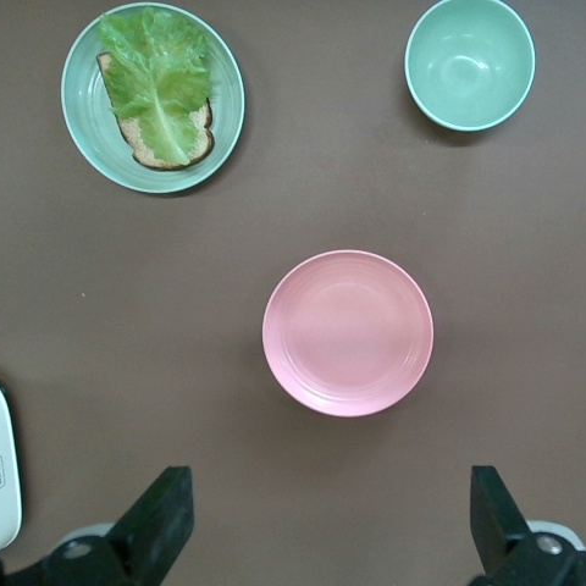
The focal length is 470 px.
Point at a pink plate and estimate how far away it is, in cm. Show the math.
Position in the image: (347, 335)
Edge pixels: (263, 333), (432, 333)
Size in the image = 432 − 263 = 169 px
True size ≈ 19.7 cm
Distance = focal length × true size ÷ size in the image = 470 × 19.7 ÷ 169 = 54.8 cm
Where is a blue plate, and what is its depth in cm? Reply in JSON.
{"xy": [92, 122], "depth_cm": 53.0}
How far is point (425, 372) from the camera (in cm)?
58.1
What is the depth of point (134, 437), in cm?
58.8
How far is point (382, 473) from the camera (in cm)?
59.7
